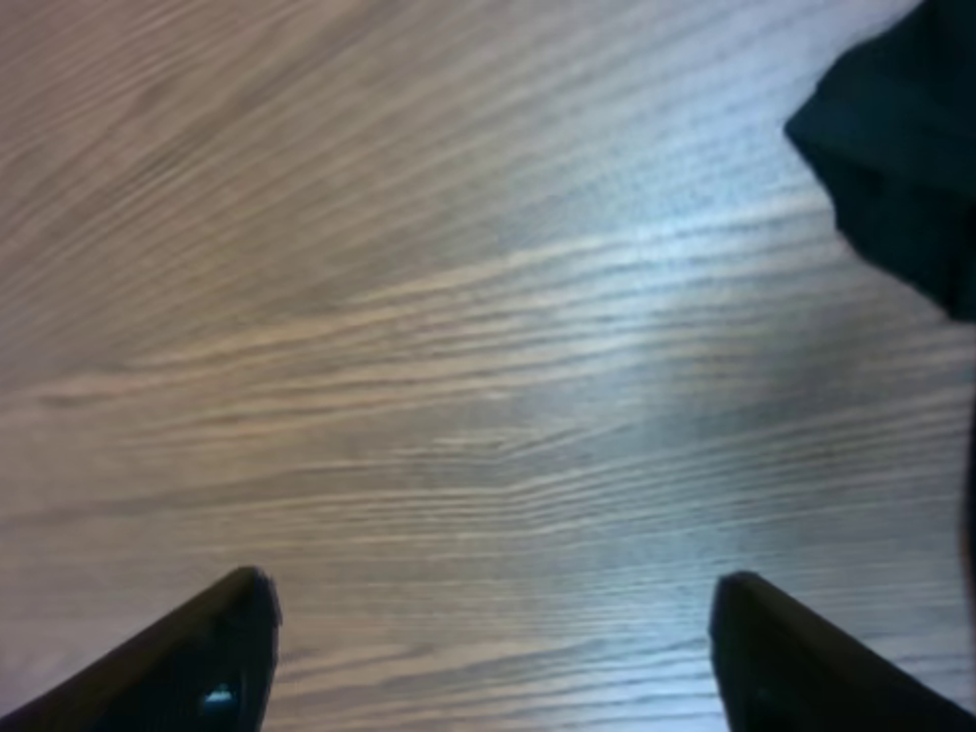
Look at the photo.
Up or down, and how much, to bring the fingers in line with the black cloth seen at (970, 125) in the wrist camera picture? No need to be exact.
Shift 6 cm up to line up.
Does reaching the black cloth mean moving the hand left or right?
Going by the photo, right.
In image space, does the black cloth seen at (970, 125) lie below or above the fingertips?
In the image, the black cloth seen at (970, 125) is above the fingertips.
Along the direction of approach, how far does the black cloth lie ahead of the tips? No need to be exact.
I'd say 12 cm.
